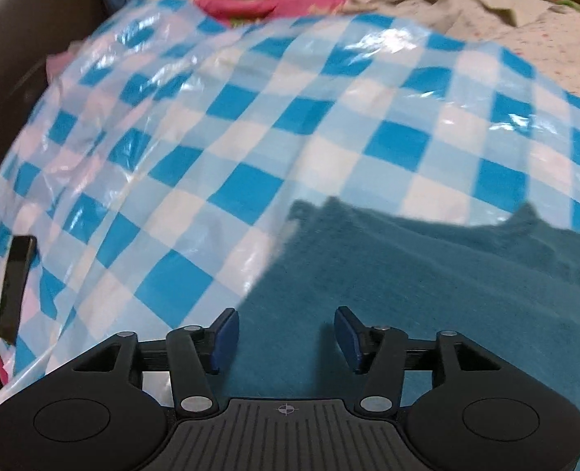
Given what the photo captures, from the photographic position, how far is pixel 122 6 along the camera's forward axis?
512mm

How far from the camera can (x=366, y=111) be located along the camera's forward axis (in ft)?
1.002

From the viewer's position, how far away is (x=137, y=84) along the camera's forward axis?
16.09 inches

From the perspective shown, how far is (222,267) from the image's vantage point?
25.3 centimetres

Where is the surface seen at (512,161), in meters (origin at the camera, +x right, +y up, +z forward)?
(0.223, 0.075, 0.243)

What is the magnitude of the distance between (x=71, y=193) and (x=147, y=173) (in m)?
0.136

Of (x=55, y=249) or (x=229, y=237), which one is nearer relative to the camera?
(x=229, y=237)

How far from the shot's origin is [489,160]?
25.0 cm

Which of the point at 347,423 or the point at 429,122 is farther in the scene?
the point at 429,122

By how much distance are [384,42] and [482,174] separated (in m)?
0.232

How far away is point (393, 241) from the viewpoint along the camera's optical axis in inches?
7.61

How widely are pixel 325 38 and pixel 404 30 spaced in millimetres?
116

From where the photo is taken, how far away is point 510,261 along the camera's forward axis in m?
0.174

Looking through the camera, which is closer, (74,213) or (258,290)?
(258,290)

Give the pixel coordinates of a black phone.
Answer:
[15, 280]

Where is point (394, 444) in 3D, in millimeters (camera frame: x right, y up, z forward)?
(19, -37, 43)

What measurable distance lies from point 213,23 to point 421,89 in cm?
43.9

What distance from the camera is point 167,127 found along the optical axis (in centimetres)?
37.1
